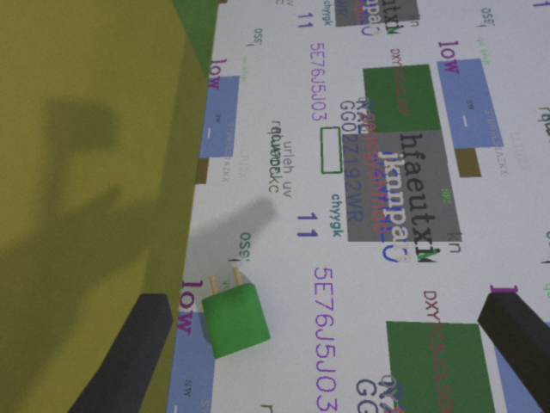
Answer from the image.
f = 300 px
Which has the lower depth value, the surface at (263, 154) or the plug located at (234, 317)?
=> The plug located at (234, 317).
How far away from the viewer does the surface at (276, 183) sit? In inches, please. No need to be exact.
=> 10 in.
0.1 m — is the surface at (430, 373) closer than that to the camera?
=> No.
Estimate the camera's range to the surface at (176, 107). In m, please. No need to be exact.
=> 0.51 m.
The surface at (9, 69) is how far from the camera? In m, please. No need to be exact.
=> 0.23 m.
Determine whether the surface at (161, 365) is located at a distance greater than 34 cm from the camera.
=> Yes.
